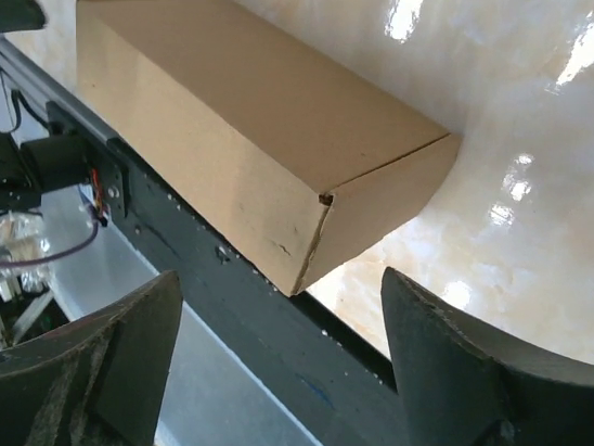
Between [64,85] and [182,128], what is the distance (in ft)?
1.37

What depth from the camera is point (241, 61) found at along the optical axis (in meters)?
0.20

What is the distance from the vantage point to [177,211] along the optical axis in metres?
0.41

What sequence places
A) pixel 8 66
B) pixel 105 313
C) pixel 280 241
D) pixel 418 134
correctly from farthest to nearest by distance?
pixel 8 66 > pixel 418 134 > pixel 280 241 > pixel 105 313

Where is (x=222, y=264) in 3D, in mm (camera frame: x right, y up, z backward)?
(-66, -37, -381)

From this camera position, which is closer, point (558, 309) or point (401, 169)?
point (401, 169)

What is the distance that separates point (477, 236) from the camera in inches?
8.02

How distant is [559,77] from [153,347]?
0.17 meters

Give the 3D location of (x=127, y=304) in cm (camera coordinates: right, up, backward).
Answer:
(-4.3, -2.0, -10.6)

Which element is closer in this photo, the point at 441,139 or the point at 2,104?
the point at 441,139

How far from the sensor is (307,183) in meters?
0.14

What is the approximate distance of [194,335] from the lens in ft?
1.55

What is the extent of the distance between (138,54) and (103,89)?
0.04 metres

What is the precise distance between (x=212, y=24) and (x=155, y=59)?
0.06m

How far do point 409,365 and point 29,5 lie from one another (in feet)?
0.82

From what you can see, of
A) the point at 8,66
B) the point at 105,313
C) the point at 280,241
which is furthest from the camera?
the point at 8,66

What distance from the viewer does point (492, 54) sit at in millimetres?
171

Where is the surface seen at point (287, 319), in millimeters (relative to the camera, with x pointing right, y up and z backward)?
(-7, -77, -339)

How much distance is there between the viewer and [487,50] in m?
0.17

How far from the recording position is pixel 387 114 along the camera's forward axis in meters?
0.19

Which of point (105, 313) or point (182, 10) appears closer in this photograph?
point (105, 313)

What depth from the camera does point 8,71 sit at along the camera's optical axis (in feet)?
2.10

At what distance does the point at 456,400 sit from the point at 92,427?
7.2 centimetres
